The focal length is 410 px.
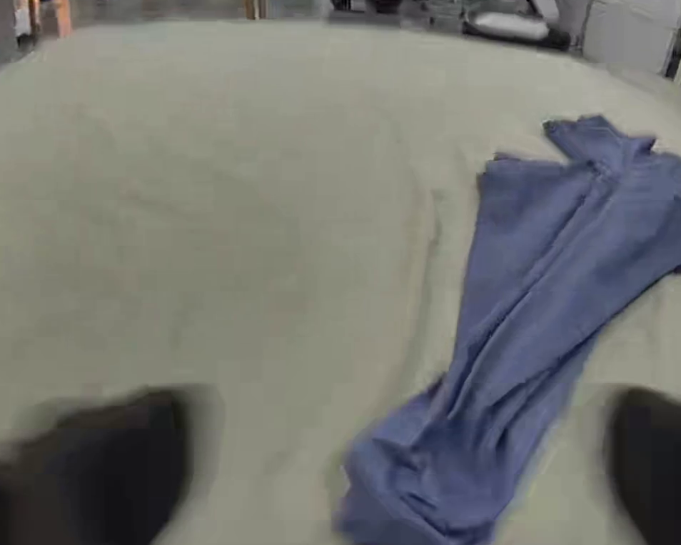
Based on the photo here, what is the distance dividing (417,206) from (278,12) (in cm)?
369.9

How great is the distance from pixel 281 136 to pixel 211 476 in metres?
0.351

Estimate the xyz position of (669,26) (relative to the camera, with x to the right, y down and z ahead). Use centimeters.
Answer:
(220.4, -159.3, 174.8)

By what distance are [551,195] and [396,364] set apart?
229 mm

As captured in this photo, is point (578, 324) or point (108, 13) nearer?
point (578, 324)

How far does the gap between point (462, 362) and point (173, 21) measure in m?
1.115

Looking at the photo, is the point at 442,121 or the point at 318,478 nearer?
the point at 318,478

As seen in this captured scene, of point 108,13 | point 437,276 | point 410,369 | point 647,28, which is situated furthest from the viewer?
point 108,13

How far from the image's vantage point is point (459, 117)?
49.9 centimetres

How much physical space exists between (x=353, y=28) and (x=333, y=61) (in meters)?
0.347

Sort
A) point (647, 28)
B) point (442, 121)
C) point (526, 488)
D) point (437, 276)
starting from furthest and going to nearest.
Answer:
point (647, 28) → point (442, 121) → point (437, 276) → point (526, 488)

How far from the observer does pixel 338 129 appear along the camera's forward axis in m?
0.449

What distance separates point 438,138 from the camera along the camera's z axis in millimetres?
446

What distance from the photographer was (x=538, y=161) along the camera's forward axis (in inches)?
14.74

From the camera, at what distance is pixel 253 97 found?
1.673 feet

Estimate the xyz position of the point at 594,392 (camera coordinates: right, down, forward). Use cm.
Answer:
(15.3, 8.1, 21.3)

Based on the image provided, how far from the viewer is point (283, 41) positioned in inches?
29.51

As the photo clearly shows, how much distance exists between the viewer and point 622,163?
0.420 meters

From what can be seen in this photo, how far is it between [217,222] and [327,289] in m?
0.112

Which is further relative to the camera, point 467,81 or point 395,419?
point 467,81

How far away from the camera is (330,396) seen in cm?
21.6

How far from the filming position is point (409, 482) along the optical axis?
0.176 m

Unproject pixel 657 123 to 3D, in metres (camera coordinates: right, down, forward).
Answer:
(0.612, -0.269, 0.584)
